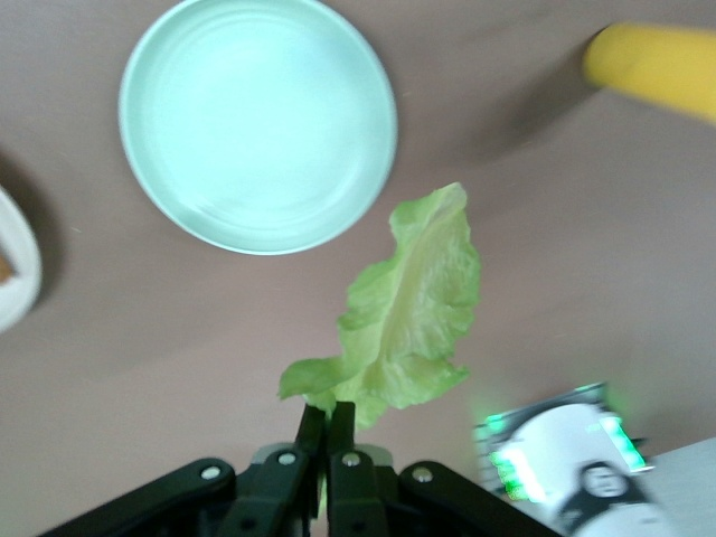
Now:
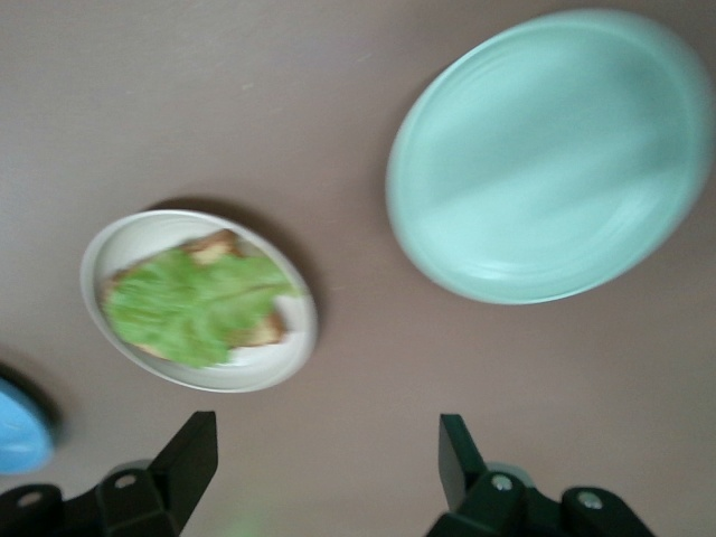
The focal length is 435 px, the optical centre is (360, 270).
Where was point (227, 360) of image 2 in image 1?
out of view
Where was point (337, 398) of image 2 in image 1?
[88, 354]
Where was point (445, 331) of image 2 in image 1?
[201, 282]
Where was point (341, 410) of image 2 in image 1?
[94, 366]
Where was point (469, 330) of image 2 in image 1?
[223, 282]
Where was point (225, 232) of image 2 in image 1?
out of view
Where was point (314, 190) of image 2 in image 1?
[49, 117]
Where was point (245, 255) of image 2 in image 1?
out of view
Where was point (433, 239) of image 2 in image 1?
[178, 184]
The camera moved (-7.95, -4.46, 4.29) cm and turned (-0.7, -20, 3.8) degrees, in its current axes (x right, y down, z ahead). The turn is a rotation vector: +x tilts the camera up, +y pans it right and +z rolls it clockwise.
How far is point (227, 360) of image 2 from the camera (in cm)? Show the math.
Match in image 1: out of view, so can't triangulate
Estimated depth ≈ 39.3 cm
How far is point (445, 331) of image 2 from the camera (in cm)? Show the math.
Match in image 1: (201, 282)
Lens distortion: small
Corrected for the turn = (201, 282) rotated by (0.7, 20, -3.8) degrees = (360, 281)
Parallax in x = 360 - 445 = -85 px
Pixels from centre = 360 - 360 = 0 px
Depth = (focal length × move right - pixels from centre × move ahead) / parallax = (435 × (-7.95) - 0 × 4.29) / (-85) = (-3458.25 - 0) / (-85) = -3458.25 / (-85) = 40.7 cm
